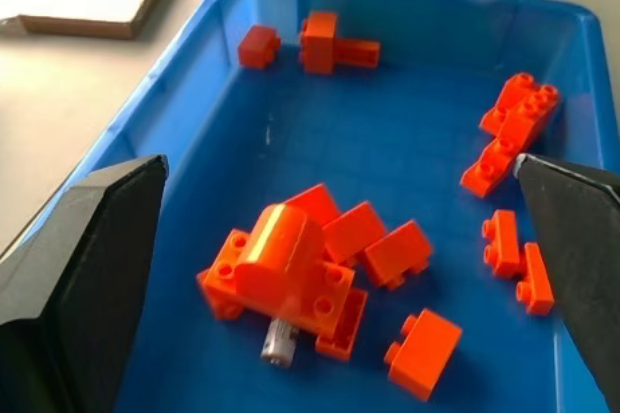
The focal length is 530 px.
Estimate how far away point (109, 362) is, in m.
0.072
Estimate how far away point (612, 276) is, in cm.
7.2
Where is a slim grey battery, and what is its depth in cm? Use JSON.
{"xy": [277, 339], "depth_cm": 22.2}
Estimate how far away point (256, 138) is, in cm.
32.0
